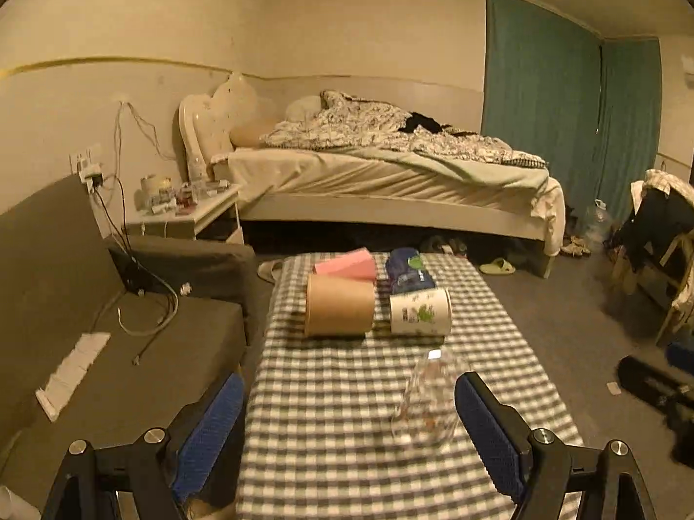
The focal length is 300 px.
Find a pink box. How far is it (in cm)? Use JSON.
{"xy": [357, 264], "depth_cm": 48.5}
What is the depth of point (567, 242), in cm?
202.2
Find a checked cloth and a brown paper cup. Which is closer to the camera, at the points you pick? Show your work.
Checked cloth: pixel (341, 509), depth ≈ 22.5 cm
Brown paper cup: pixel (341, 305), depth ≈ 38.1 cm
Comparison: 22.5 < 38.1
Closer: checked cloth
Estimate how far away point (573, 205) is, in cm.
271.9
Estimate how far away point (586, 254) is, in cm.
200.3
